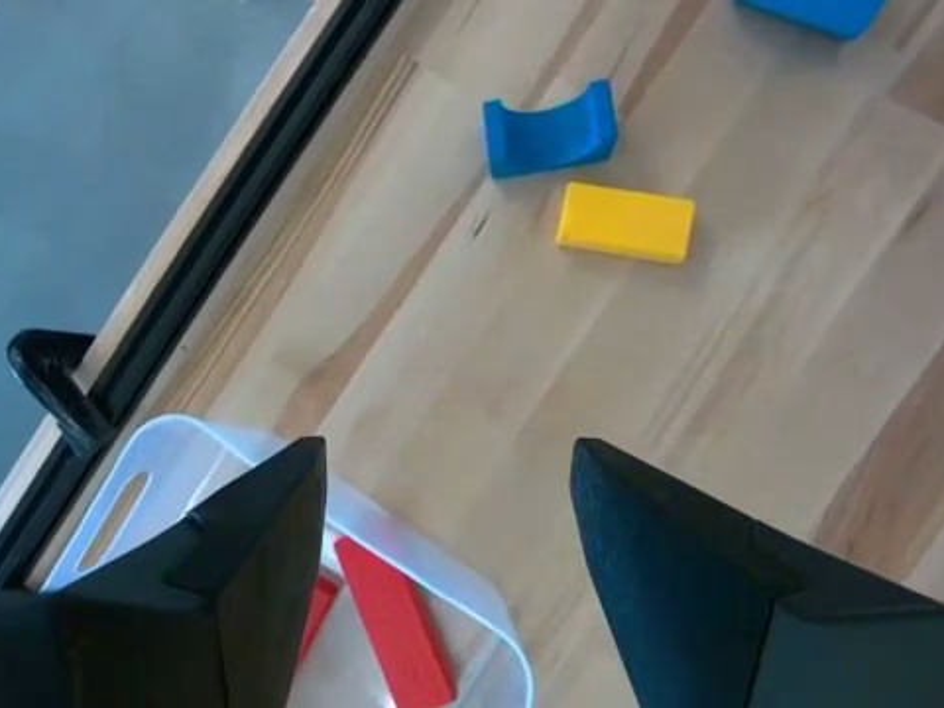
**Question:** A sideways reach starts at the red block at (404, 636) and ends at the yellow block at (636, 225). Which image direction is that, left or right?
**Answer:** Right

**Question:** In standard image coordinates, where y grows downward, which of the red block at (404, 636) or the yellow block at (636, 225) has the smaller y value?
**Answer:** The yellow block

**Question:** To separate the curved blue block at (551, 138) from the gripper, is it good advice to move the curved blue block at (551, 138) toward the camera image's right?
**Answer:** Yes

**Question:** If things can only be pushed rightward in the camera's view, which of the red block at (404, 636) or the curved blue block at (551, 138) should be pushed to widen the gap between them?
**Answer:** The curved blue block

